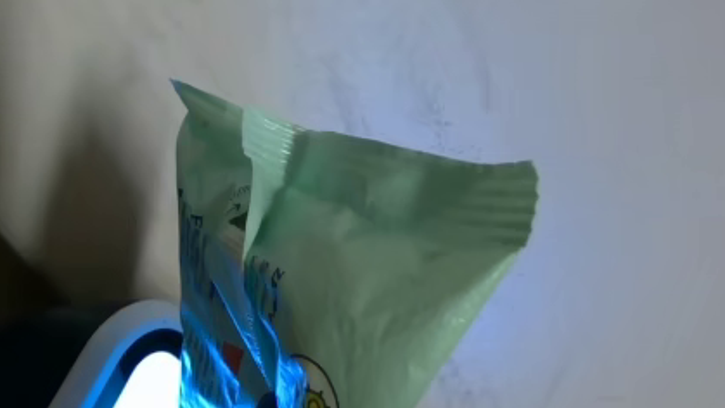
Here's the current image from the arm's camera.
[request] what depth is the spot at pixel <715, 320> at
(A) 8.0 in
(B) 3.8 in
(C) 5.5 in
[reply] (A) 8.0 in
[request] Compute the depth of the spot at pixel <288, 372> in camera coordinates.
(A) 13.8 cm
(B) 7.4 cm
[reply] (B) 7.4 cm
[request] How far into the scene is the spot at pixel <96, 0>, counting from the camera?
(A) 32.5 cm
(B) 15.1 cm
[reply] (B) 15.1 cm
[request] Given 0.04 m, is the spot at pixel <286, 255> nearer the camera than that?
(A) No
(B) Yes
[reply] (A) No
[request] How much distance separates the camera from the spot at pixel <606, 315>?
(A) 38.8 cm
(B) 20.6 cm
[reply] (B) 20.6 cm
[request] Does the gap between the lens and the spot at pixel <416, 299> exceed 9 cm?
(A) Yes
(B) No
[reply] (B) No
